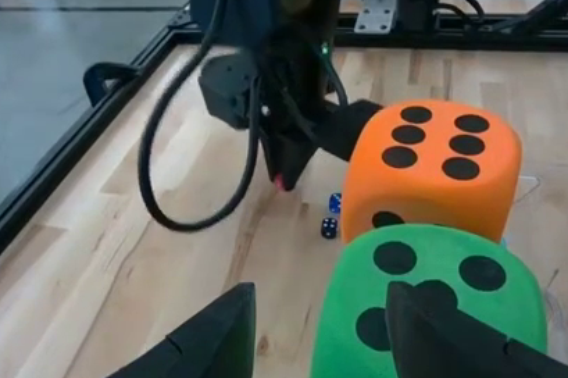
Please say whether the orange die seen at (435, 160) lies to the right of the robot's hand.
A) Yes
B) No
A
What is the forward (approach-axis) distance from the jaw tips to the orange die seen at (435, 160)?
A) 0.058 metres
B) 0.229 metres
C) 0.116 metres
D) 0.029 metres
C
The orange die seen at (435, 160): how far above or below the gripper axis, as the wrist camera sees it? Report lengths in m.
Up: 0.008 metres.
